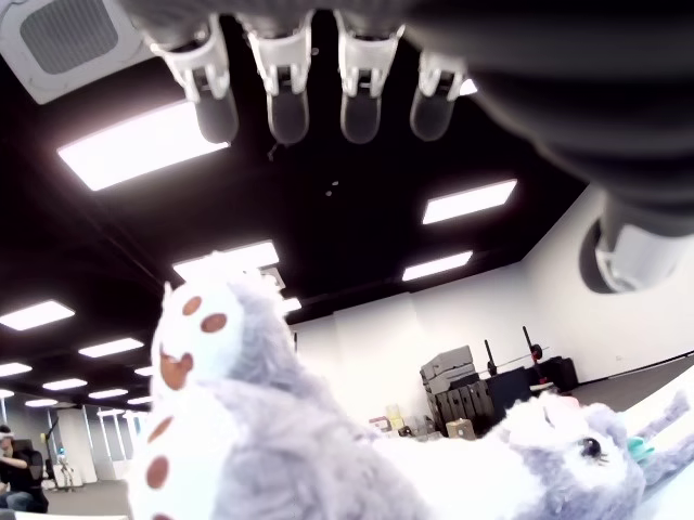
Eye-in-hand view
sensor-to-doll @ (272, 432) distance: 7.2 cm
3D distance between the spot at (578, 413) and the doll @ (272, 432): 18.4 cm
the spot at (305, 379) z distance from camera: 14.6 cm
